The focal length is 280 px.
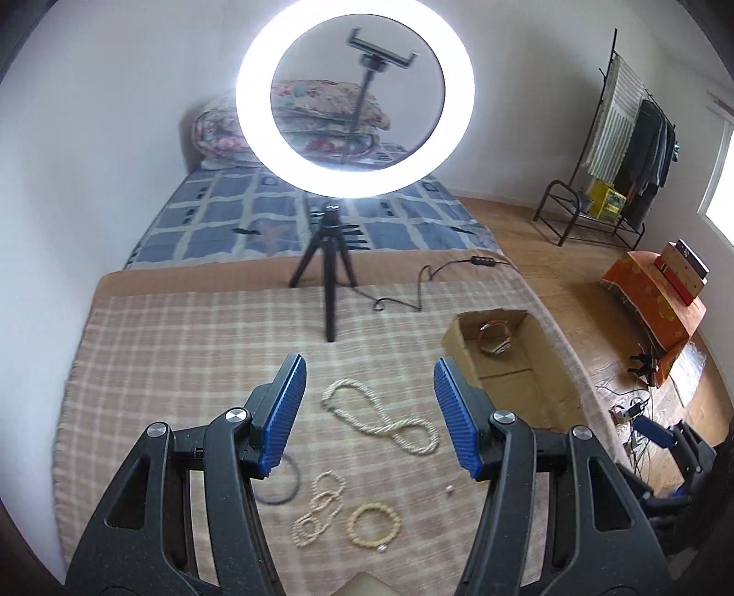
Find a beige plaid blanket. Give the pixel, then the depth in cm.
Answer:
[183,348], 36.4 cm

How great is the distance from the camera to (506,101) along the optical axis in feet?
4.404

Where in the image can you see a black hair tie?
[287, 486]

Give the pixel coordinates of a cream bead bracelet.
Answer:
[374,524]

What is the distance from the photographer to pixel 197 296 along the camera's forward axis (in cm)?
43.9

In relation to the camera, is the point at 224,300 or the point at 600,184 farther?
the point at 600,184

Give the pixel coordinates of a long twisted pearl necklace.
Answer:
(380, 417)

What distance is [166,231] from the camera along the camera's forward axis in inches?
23.74

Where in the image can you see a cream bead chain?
[320,509]

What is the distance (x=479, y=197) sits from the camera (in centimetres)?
185.5

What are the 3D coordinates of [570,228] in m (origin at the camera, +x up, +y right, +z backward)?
(0.403, 1.336, -1.481)

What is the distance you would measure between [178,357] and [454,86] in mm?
512

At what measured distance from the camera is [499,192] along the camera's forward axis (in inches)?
72.58

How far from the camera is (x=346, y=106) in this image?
2.788 feet

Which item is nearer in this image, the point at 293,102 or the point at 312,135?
the point at 293,102

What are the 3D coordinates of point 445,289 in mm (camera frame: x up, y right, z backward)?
(0, 156, -554)

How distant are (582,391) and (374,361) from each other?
1.326 ft

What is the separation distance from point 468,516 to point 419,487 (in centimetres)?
7.9

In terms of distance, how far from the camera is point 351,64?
110.4cm

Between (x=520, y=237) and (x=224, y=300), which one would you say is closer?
(x=224, y=300)

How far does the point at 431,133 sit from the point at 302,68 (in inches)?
50.07

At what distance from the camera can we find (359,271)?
0.554 meters
